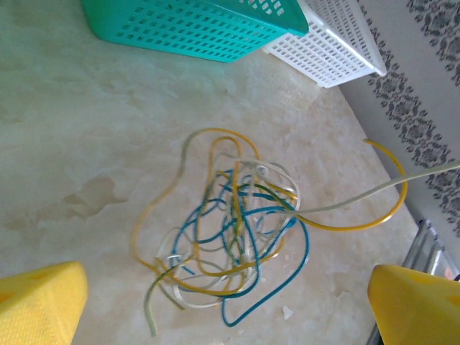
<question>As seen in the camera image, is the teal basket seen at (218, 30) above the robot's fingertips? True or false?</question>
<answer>true</answer>
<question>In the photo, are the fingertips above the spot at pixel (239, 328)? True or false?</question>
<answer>true</answer>
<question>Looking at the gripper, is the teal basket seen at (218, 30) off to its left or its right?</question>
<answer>left</answer>
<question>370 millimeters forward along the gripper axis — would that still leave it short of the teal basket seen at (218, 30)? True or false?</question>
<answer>false</answer>
